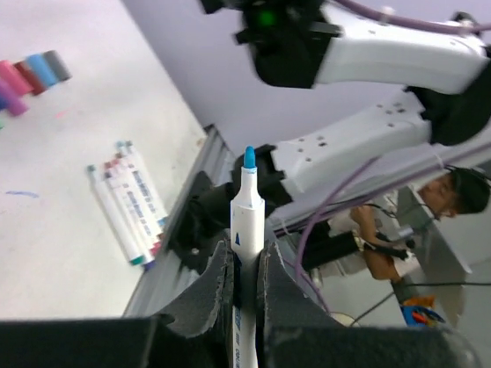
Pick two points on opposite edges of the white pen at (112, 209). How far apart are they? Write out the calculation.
Physical size ≈ 11.3 cm
Endpoints: (90, 166), (139, 263)
Size in the image = √((139 - 90)² + (263 - 166)²) = 109 px
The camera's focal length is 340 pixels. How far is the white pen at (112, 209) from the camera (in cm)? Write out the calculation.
Distance from the camera = focal length × physical size / size in the image = 340 × 11.3 / 109 = 35.2 cm
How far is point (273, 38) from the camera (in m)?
0.256
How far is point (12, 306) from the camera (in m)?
0.230
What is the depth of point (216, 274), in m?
0.100
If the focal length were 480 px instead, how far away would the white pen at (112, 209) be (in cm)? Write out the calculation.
Distance from the camera = focal length × physical size / size in the image = 480 × 11.3 / 109 = 49.8 cm
